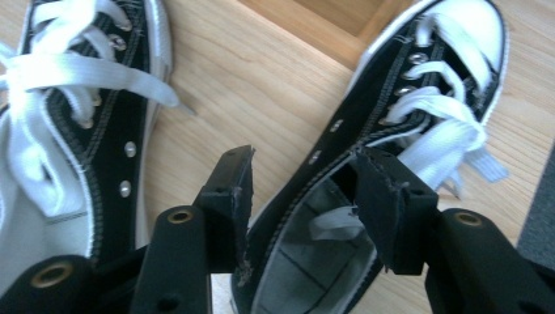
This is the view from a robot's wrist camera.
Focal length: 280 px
So how far away from us is the spot at pixel (x=369, y=162) in this picture? Tell me briefly.
Answer:
The spot at pixel (x=369, y=162) lies at roughly 3.5 inches from the camera.
So how far away from us is the spot at pixel (x=358, y=104) in this picture? Tell me briefly.
Answer:
The spot at pixel (x=358, y=104) lies at roughly 5.9 inches from the camera.
So how far away from us is the spot at pixel (x=424, y=220) in this picture? Tell me briefly.
Answer:
The spot at pixel (x=424, y=220) lies at roughly 2.9 inches from the camera.
